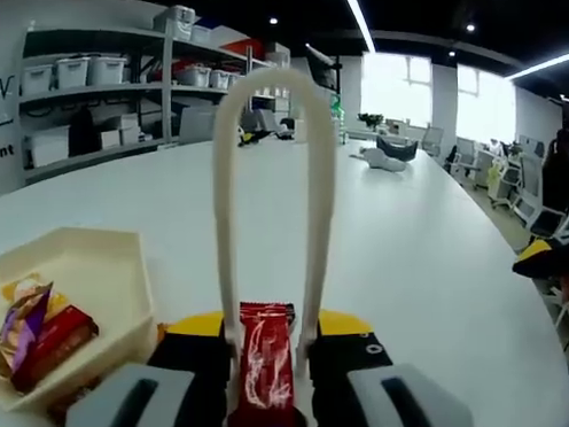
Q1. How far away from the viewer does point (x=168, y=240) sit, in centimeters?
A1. 25.2

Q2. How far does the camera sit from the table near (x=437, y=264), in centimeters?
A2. 21.9

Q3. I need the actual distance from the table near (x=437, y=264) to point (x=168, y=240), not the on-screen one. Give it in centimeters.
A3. 30.0

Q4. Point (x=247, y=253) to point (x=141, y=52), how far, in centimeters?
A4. 296.2

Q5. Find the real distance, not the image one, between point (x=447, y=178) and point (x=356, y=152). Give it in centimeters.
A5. 42.2

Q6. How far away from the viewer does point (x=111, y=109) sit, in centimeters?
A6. 191.2

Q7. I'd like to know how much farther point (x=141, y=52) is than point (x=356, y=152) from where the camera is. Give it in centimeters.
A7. 97.0

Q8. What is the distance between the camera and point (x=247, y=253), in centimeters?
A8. 24.0

